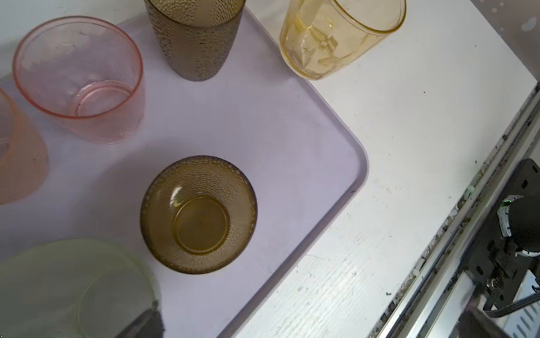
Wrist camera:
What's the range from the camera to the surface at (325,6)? Close to 0.22 m.
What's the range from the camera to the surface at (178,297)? Close to 0.27 m.
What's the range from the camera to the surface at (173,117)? Close to 0.31 m.
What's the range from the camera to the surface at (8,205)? Close to 0.26 m.
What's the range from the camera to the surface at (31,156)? Close to 0.22 m.
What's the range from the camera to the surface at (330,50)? Close to 0.25 m.
